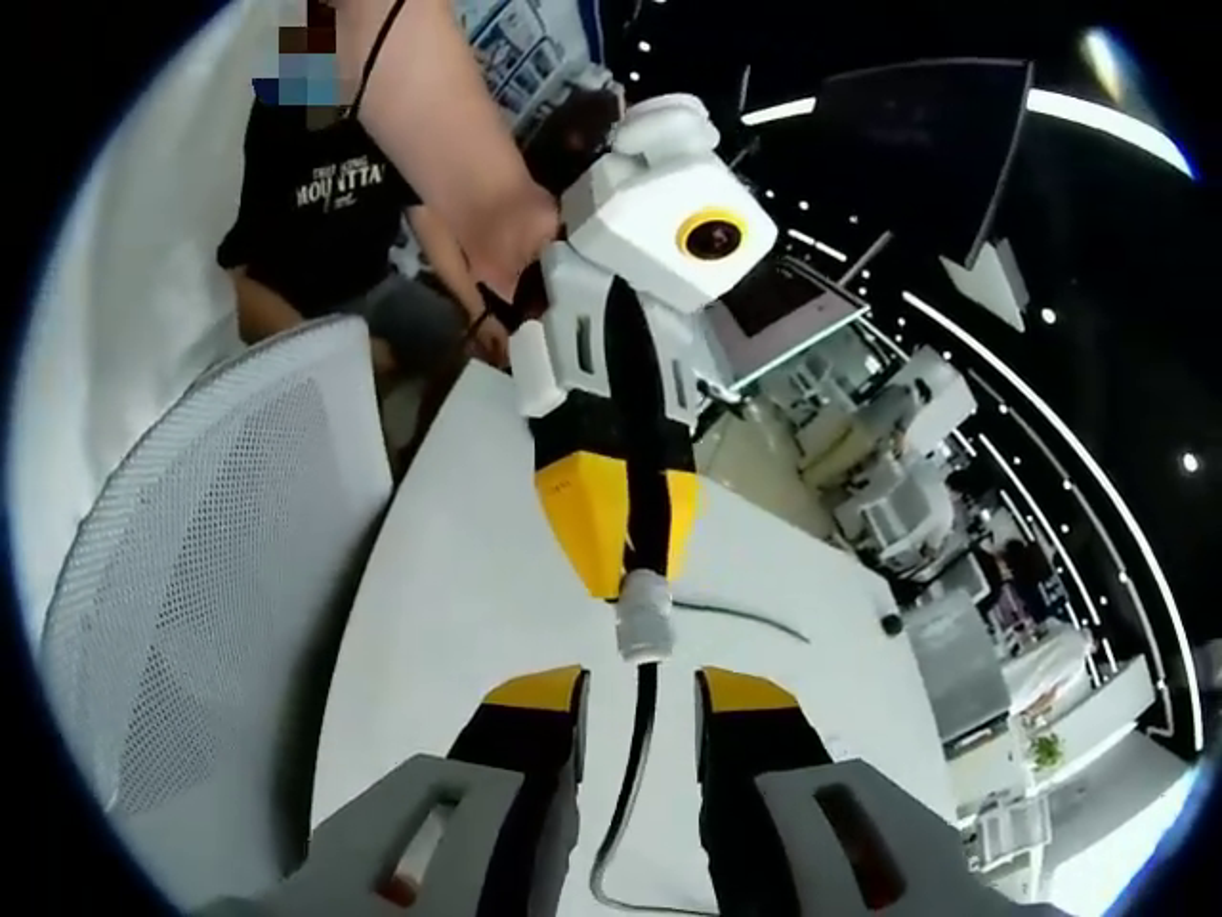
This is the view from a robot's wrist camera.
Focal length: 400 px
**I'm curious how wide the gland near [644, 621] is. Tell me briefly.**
Around 0.7 inches across.

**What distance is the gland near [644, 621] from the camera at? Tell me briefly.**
The camera is 4.9 inches from the gland near [644, 621].

